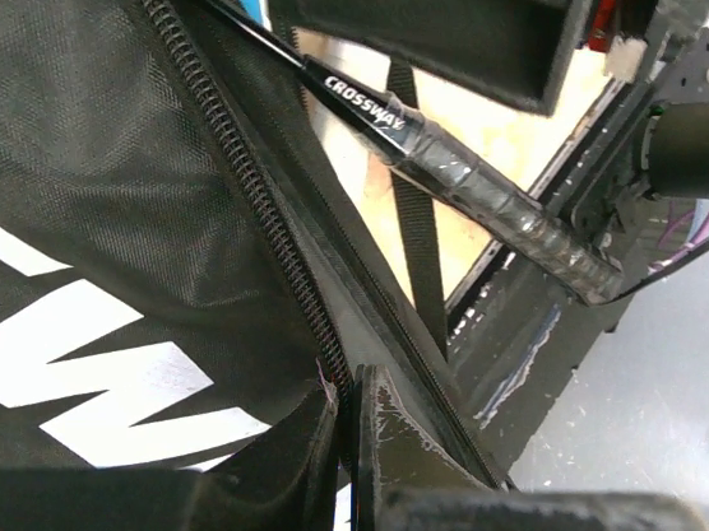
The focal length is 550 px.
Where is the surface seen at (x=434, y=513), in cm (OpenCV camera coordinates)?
(0.5, 1.5, 3.1)

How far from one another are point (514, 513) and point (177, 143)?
189mm

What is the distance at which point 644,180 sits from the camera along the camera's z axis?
365mm

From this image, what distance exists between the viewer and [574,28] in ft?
0.353

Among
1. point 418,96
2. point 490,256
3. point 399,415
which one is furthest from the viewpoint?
point 490,256

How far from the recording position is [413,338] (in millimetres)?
225

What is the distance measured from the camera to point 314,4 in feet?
0.461

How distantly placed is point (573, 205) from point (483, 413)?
140 millimetres

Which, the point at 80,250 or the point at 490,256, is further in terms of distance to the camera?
the point at 490,256

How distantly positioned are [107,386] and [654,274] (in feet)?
1.220

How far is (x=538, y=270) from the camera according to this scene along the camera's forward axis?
1.108 ft

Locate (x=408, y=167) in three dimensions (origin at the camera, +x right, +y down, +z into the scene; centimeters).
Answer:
(2.2, -4.0, 22.3)

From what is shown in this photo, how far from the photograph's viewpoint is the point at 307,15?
14.3 cm

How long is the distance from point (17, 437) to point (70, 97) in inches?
4.64

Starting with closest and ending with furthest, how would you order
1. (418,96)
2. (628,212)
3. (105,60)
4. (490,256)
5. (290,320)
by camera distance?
1. (105,60)
2. (290,320)
3. (418,96)
4. (490,256)
5. (628,212)

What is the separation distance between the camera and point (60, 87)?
181mm

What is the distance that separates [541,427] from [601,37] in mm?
289

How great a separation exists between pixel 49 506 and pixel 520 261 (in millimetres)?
319

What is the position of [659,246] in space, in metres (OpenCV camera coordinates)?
(0.233, -0.015, 0.402)

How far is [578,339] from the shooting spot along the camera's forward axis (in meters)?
0.369

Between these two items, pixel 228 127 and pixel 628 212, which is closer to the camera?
pixel 228 127

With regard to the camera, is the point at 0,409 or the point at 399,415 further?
the point at 0,409

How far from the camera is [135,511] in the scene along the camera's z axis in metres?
0.032
